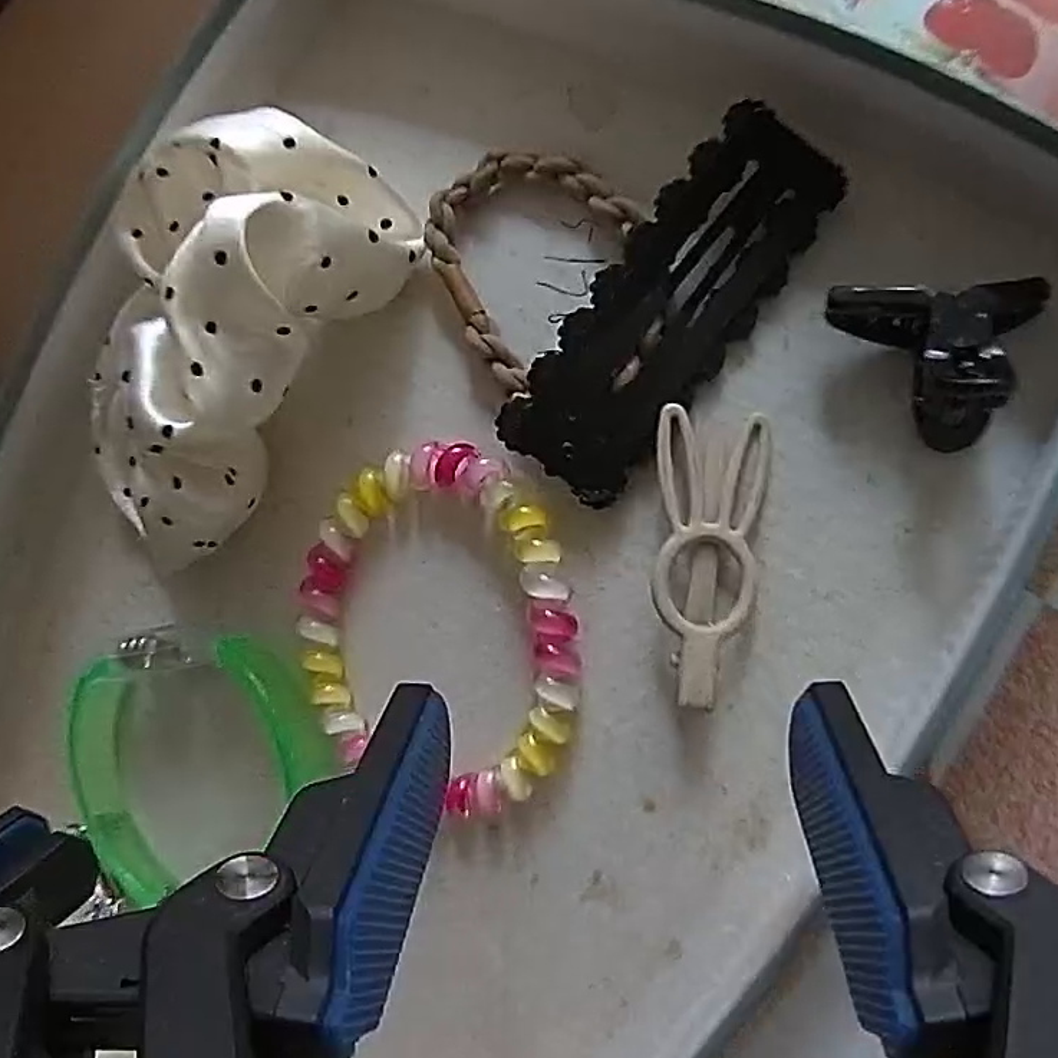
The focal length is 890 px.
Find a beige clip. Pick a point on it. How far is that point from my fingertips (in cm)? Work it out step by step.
Where the fingertips would meet: at (623, 729), depth ~ 12.9 cm
Beige clip: at (714, 487), depth ~ 16.5 cm
Ahead = object depth - fingertip depth = 16.5 - 12.9 = 3.6 cm
Right of the fingertips ~ 1.7 cm
Down from the fingertips ~ -3.6 cm
Distance = sqrt(ahead**2 + right**2 + down**2) = sqrt(3.6**2 + 1.7**2 + (-3.6)**2) = 5.4 cm
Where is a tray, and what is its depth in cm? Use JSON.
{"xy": [586, 948], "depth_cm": 16.2}
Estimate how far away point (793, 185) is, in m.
0.16
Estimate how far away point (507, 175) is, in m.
0.18
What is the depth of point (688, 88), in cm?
17.1
